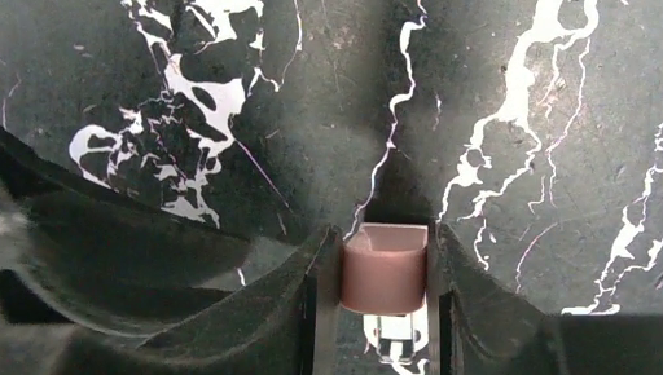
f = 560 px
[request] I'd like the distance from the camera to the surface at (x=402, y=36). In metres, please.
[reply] 0.173 metres
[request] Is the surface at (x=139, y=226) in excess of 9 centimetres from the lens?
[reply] yes
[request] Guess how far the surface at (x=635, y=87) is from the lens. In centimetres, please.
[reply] 16.6 centimetres
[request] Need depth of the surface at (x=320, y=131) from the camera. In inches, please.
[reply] 7.7 inches
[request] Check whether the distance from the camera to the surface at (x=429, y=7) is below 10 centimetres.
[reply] no
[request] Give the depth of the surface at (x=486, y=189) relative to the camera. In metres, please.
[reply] 0.196 metres
